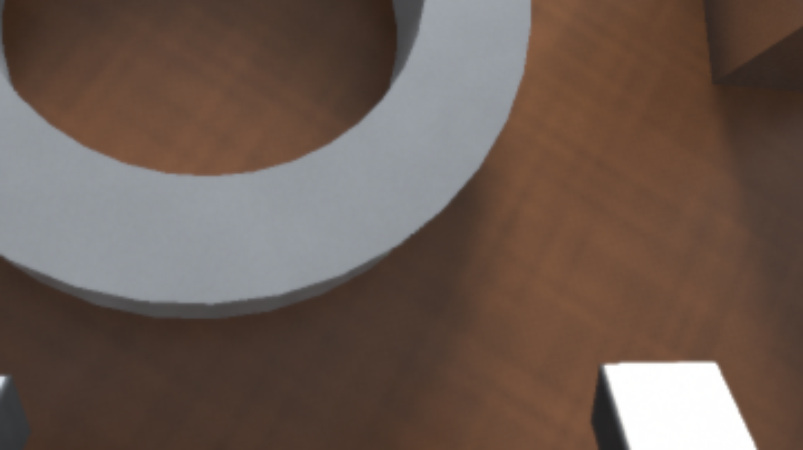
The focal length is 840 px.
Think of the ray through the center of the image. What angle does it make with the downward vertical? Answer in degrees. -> 17
